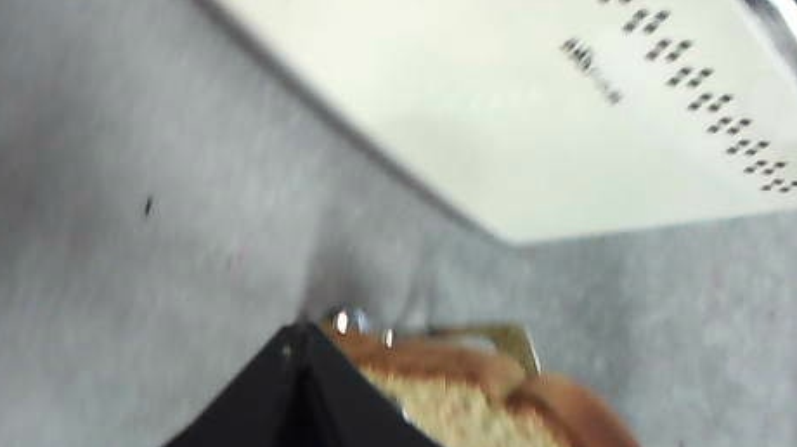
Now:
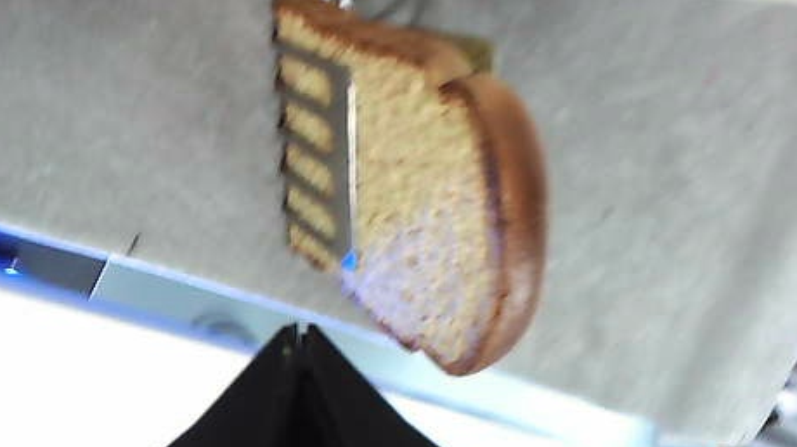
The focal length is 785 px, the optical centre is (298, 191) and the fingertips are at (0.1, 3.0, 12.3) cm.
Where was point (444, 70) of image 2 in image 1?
[501, 380]
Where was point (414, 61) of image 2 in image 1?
[467, 377]
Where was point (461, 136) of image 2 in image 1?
out of view
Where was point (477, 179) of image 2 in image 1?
out of view
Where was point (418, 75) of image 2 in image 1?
[476, 391]
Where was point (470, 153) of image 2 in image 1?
out of view
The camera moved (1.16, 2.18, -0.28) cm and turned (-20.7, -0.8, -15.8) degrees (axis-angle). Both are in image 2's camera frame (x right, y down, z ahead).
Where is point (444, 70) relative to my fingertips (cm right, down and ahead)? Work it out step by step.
Same point in image 1: (501, 380)
Lens distortion: small
Corrected for the turn = (501, 380) rotated by (20.7, 0.8, 15.8) degrees = (487, 144)
Parallax in y = 144 - 70 = 74 px
Pixels from centre = 144 - 191 = -47 px
Depth = (focal length * move down - pixels from centre * move ahead) / parallax = (785 * 2.18 - (-47) * (-0.28)) / 74 = (1711.3 - 13.16) / 74 = 1698.14 / 74 = 22.9 cm
Right of the camera = (x - centre x) * depth / focal length = (444 - 298) * 22.9 / 785 = 4.3 cm
Down from the camera = (y - centre y) * depth / focal length = (70 - 191) * 22.9 / 785 = -3.5 cm
From the fingertips = (right, down, depth) - fingertips = (4.3, -3.5, 22.9) - (0.1, 3.0, 12.3) = (4.2, -6.5, 10.6) cm
Between the fingers? no
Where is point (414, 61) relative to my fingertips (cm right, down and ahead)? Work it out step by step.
Same point in image 1: (467, 377)
Lens distortion: small
Corrected for the turn = (467, 377) rotated by (20.7, 0.8, 15.8) degrees = (456, 133)
Parallax in y = 133 - 61 = 72 px
Pixels from centre = 133 - 191 = -58 px
Depth = (focal length * move down - pixels from centre * move ahead) / parallax = (785 * 2.18 - (-58) * (-0.28)) / 72 = (1711.3 - 16.24) / 72 = 1695.06 / 72 = 23.5 cm
Right of the camera = (x - centre x) * depth / focal length = (414 - 298) * 23.5 / 785 = 3.5 cm
Down from the camera = (y - centre y) * depth / focal length = (61 - 191) * 23.5 / 785 = -3.9 cm
From the fingertips = (right, down, depth) - fingertips = (3.5, -3.9, 23.5) - (0.1, 3.0, 12.3) = (3.4, -6.9, 11.2) cm
Between the fingers? no
